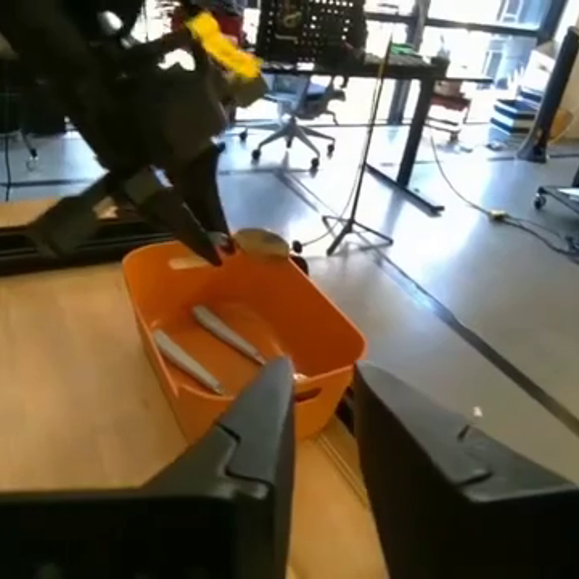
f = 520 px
(1) Tell me the sideways offset of the orange bin near (256, 290) relative to the end effector.
Solution: Close to 40 millimeters to the left.
(2) how far in front of the tool tip is the orange bin near (256, 290), along the approach
Solution: 384 millimeters in the pointing direction.
